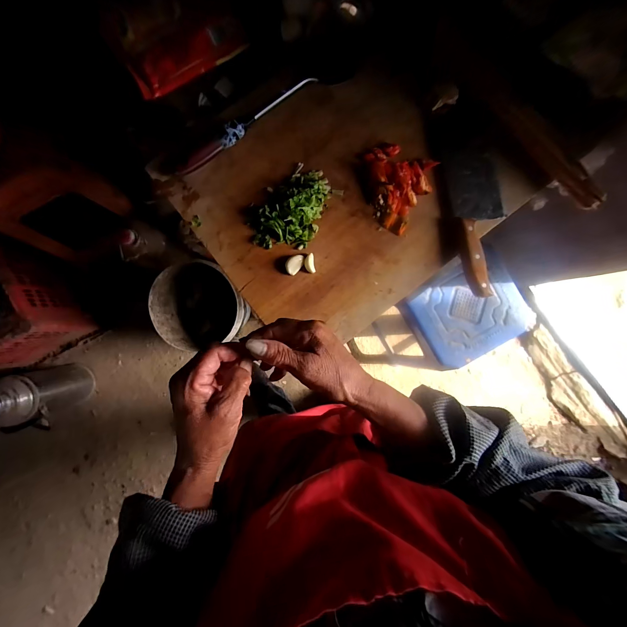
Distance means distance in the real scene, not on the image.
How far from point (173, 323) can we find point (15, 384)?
487 mm

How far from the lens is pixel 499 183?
0.47 meters

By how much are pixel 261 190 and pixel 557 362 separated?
1.42m

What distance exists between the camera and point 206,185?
1.467 ft

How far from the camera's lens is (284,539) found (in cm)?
21.4

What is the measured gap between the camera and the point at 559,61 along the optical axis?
0.42 metres

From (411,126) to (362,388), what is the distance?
42.1 cm

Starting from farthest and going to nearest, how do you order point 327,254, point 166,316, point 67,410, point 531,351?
point 531,351
point 67,410
point 166,316
point 327,254

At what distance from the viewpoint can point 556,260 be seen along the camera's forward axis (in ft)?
2.89

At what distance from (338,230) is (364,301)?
0.11 meters

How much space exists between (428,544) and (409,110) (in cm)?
54.4

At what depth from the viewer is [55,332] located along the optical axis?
102.4 cm

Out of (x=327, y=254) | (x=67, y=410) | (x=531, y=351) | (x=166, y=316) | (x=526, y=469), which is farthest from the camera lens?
(x=531, y=351)

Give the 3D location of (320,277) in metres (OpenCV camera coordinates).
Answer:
(0.010, -0.054, 0.443)

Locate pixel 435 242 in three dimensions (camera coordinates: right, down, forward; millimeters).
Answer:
(189, -110, 456)

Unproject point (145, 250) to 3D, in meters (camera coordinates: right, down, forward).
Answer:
(-0.540, -0.201, 0.948)

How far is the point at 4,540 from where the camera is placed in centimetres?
112.9

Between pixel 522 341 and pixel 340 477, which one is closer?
pixel 340 477

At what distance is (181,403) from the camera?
24.8 centimetres

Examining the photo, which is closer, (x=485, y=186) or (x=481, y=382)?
(x=485, y=186)

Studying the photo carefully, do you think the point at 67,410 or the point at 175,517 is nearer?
the point at 175,517

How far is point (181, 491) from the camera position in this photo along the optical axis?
0.828ft

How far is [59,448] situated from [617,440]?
228.4 cm
